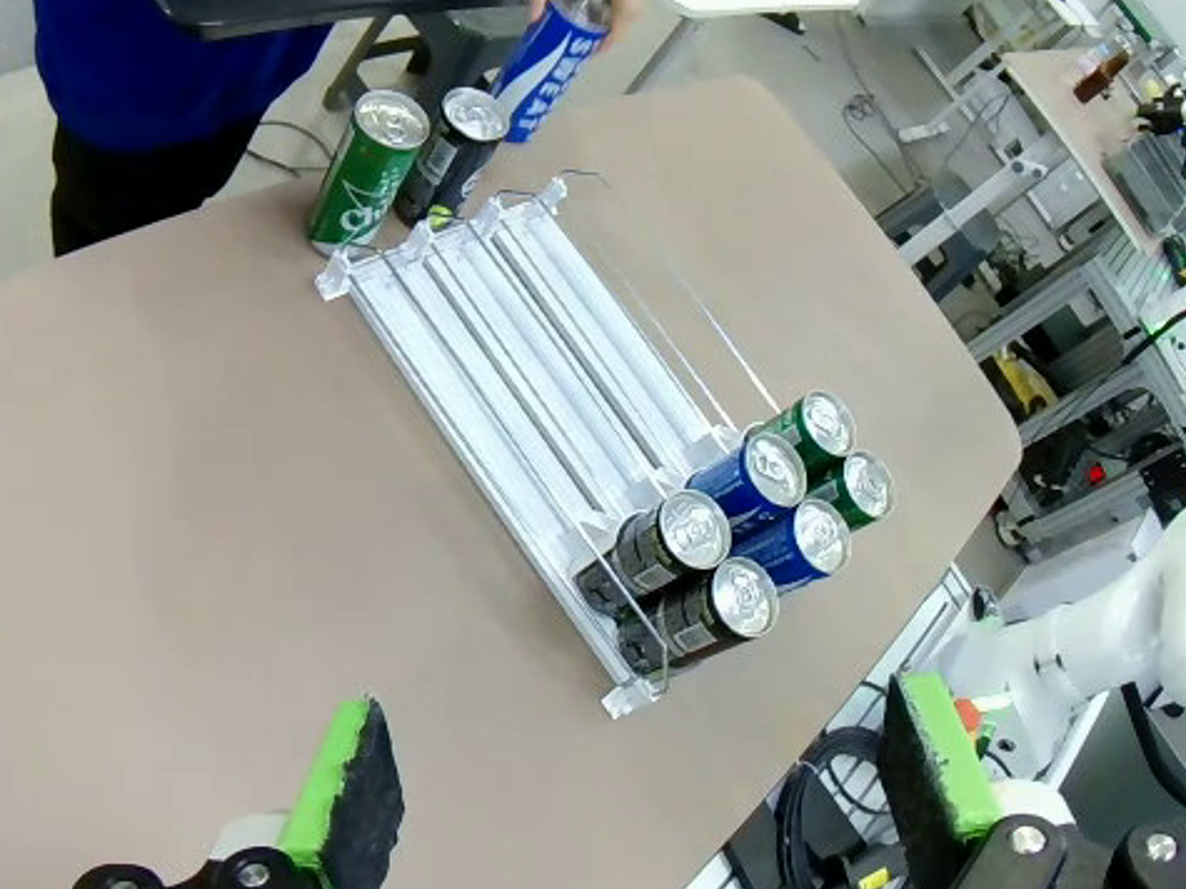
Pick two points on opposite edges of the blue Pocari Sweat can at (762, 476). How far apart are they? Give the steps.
Actual span ≈ 6.3 cm
Edges: (723, 505), (798, 452)
Apparent span = √((798 − 723)² + (505 − 452)²) = 92 px
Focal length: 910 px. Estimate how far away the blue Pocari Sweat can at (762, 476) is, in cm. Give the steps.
Distance = focal length × actual span / apparent span = 910 × 6.3 / 92 = 62.3 cm
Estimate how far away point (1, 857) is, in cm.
38.9
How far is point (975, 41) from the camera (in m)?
3.71
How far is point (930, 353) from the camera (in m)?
1.00
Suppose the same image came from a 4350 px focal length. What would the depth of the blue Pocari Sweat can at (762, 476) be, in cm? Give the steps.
Distance = focal length × actual span / apparent span = 4350 × 6.3 / 92 = 297.9 cm
